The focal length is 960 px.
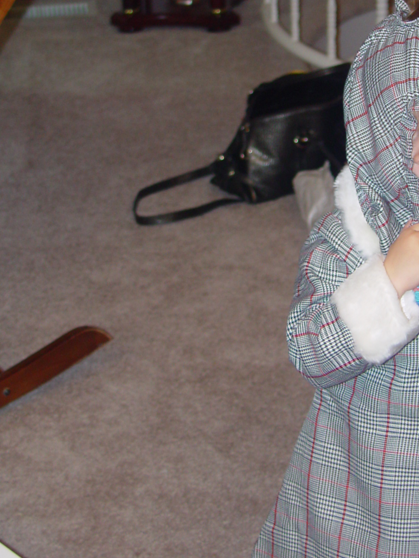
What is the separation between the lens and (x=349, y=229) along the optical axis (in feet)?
3.41

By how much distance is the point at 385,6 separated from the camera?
2.42 m

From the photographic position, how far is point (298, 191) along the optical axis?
231 cm

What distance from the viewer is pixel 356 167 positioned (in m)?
1.04

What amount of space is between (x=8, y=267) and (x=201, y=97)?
1023 mm

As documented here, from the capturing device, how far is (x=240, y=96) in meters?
2.98

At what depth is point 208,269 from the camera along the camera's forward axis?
2.17m

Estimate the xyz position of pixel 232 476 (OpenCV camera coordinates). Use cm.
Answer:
(4, 33, 162)

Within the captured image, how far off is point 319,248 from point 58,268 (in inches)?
49.1

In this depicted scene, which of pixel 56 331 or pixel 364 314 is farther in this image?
pixel 56 331

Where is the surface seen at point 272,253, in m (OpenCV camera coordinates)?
(0.14, -0.06, 2.21)

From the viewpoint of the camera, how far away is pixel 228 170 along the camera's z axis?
2.41 meters

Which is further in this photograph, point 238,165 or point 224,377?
point 238,165

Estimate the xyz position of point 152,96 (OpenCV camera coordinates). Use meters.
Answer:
(-0.18, -0.57, 3.02)

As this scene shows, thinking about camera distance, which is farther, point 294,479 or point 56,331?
point 56,331

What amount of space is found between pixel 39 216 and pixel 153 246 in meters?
0.34

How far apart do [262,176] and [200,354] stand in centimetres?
64

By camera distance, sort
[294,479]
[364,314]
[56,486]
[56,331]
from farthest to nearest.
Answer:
[56,331] > [56,486] > [294,479] > [364,314]

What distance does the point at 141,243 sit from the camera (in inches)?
90.2

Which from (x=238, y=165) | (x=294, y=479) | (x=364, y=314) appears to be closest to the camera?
(x=364, y=314)

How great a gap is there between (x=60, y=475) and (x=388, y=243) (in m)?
0.85

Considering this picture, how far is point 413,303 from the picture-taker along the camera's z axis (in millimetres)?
958

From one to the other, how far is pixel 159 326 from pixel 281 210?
54cm
